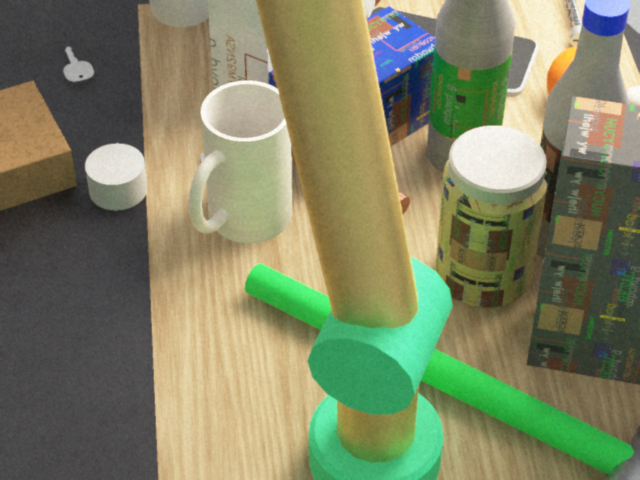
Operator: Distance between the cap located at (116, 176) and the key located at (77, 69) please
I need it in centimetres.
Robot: Looks like 17.0 cm.
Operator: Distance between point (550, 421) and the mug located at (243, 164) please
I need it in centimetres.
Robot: Looks like 29.2 cm.
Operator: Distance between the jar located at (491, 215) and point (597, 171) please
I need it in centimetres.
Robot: Looks like 12.5 cm.
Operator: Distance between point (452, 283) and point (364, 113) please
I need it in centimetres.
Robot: Looks like 34.9 cm.
